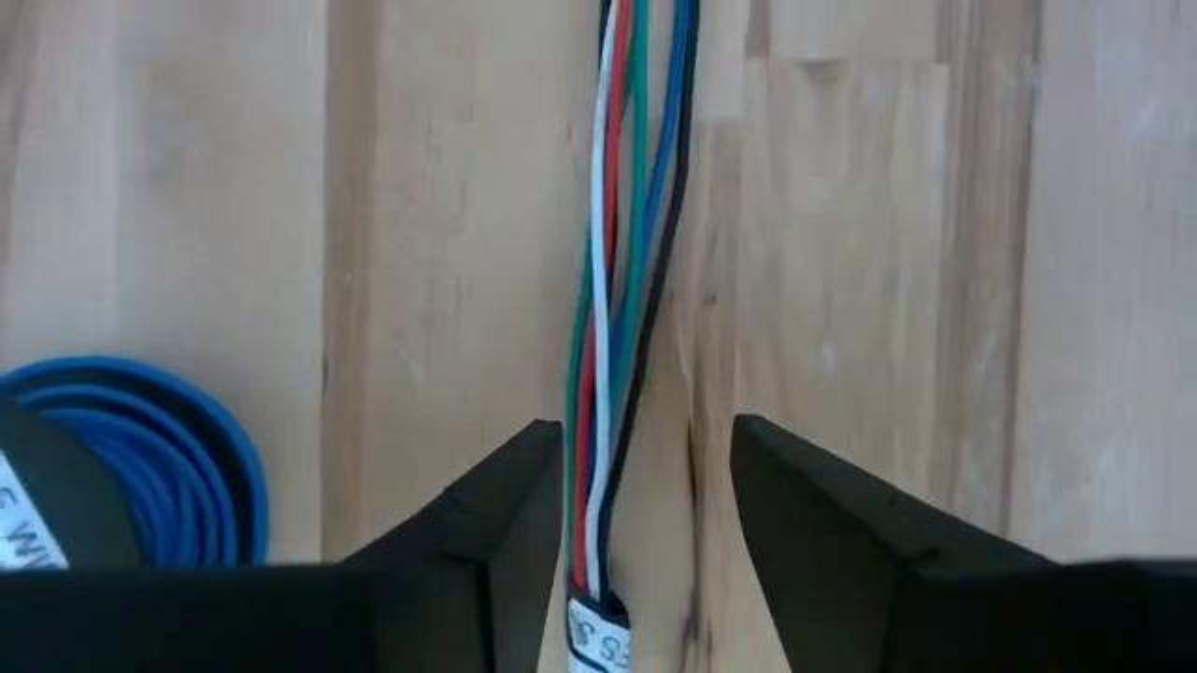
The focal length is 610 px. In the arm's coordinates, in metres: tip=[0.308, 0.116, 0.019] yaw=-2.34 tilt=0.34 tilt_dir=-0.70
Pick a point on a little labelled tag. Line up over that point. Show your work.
Little labelled tag: at (601, 638)
Where the gripper would land: (653, 430)
Error right in the image ~ -0.011 m
Error up in the image ~ -0.044 m
Image right, in the arm's axes = (cos(yaw), sin(yaw)) = (cos(-2.34), sin(-2.34)) = (-0.696, -0.718)
Image up, in the arm's axes = (-sin(yaw), cos(yaw)) = (0.718, -0.696)
Move = error right * image right + error up * image up = -0.011 * (-0.696, -0.718) + (-0.044) * (0.718, -0.696) = (-0.024, 0.039) m
Target = tip + move = (0.308, 0.116) + (-0.024, 0.039) = (0.284, 0.155) m
Distance to move = sqrt((-0.024)**2 + 0.039**2) = 0.046 m
Lined up to begin with (within 0.02 m)? 0.046 >= 0.02, so no
